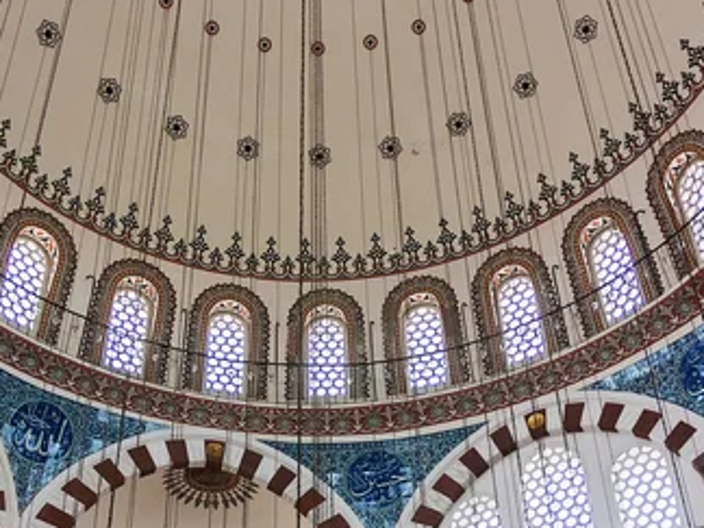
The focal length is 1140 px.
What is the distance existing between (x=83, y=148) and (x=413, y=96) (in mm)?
4419

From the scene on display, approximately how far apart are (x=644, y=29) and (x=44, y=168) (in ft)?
24.8

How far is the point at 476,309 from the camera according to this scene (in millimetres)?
14338

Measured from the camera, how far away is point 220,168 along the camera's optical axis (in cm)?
1537

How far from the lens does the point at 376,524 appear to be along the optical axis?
12844 mm

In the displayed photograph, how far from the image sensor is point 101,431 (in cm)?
1283

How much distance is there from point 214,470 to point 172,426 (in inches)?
45.1

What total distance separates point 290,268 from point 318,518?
3.62m

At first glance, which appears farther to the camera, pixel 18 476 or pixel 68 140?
pixel 68 140

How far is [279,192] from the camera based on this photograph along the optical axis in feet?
50.9

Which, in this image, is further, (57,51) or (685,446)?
(57,51)

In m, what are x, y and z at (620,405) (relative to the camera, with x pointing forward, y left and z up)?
(12.44, -2.90, -1.53)

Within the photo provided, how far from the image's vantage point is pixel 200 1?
14.8 m

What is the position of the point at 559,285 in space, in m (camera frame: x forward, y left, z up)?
(13.88, -2.51, -0.26)

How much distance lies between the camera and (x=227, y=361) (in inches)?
558

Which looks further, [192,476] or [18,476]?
[192,476]

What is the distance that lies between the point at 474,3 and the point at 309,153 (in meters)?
2.95

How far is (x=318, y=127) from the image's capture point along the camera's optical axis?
607 inches

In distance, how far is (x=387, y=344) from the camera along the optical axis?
14.4 metres

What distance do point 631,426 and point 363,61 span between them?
6.05 metres

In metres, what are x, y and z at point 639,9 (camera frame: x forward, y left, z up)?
(13.70, -3.44, 3.04)
